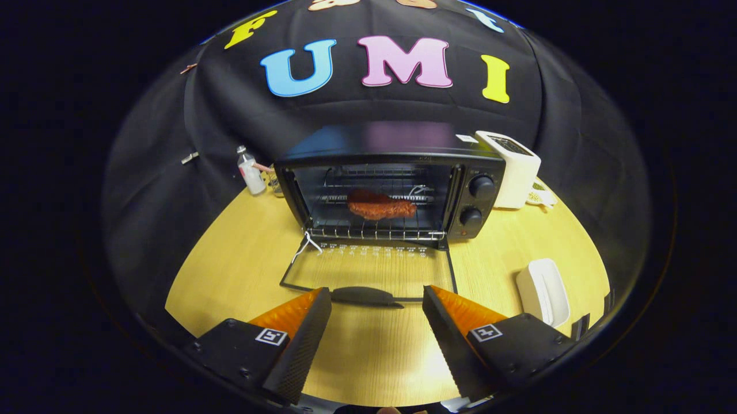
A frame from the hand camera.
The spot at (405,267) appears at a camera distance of 29.3cm.
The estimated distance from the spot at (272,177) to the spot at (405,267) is 55.4cm.
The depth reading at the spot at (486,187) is 22.0cm.
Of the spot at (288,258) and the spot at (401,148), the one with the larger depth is the spot at (288,258).
